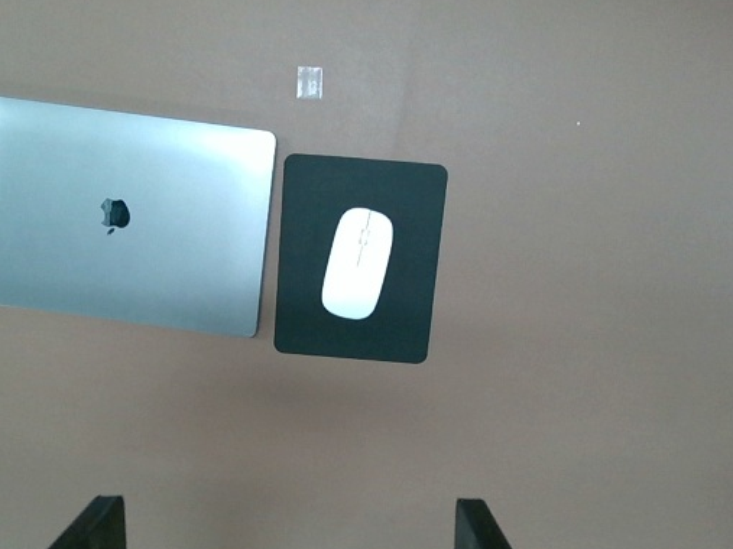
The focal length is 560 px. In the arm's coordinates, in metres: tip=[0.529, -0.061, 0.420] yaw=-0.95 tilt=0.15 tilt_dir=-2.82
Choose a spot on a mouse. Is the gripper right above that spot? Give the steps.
Mouse: pixel (362, 243)
Going straight down, the gripper lands at: (334, 265)
Error right in the image ~ 0.029 m
Error up in the image ~ 0.022 m
Image right, in the arm's axes = (cos(yaw), sin(yaw)) = (cos(-0.95), sin(-0.95)) = (0.582, -0.813)
Image up, in the arm's axes = (-sin(yaw), cos(yaw)) = (0.813, 0.582)
Move = error right * image right + error up * image up = 0.029 * (0.582, -0.813) + 0.022 * (0.813, 0.582) = (0.035, -0.011) m
New position = tip + move = (0.529, -0.061) + (0.035, -0.011) = (0.564, -0.072) m
Length of the move = sqrt(0.035**2 + (-0.011)**2) = 0.037 m
Lined up (within 0.02 m)? 0.037 >= 0.02, so no
